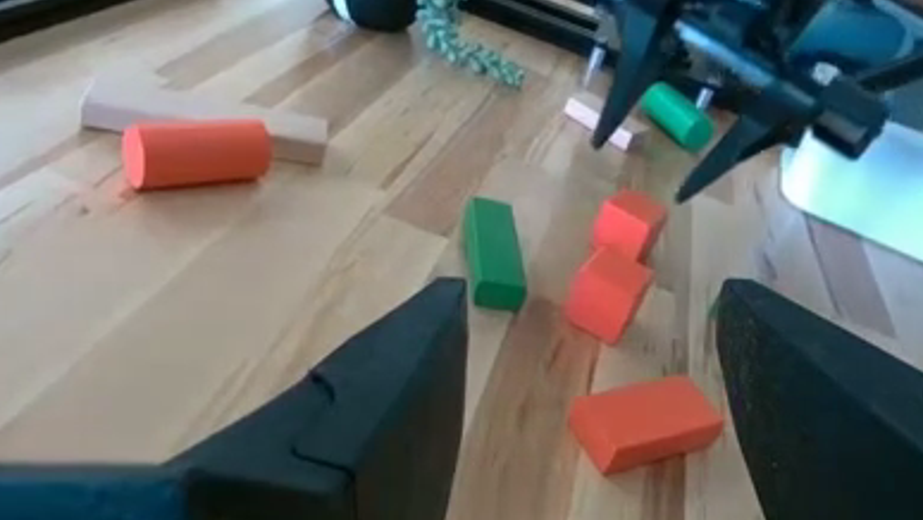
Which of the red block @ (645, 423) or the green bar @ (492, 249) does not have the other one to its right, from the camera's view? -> The red block
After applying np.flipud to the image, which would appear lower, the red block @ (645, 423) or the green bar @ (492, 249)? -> The green bar
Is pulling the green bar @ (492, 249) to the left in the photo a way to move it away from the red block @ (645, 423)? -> Yes
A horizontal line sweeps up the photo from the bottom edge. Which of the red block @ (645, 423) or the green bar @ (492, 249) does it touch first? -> The red block
